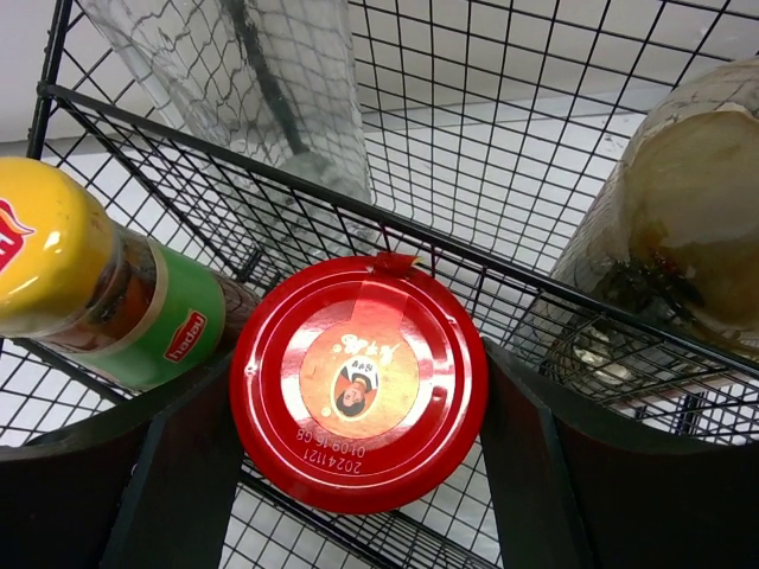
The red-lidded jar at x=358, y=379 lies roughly four centimetres from the fingertips.
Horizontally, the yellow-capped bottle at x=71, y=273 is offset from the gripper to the left.
